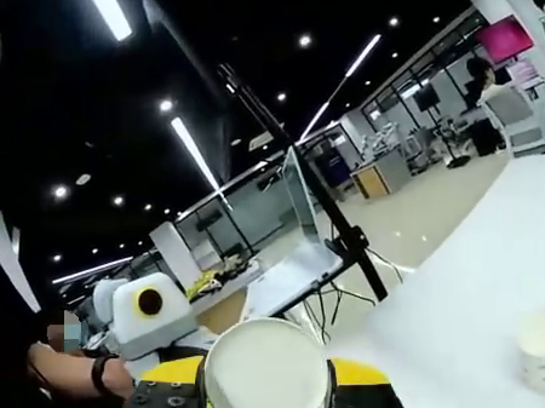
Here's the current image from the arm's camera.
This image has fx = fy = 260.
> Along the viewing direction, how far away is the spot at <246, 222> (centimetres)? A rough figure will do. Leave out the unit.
505
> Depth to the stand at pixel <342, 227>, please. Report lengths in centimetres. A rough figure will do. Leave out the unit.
63
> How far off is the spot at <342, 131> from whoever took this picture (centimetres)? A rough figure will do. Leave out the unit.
520
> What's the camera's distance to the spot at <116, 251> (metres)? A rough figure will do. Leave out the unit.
4.53
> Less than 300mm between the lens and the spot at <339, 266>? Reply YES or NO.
NO
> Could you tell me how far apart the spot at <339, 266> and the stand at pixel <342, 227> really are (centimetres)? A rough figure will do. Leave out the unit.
17
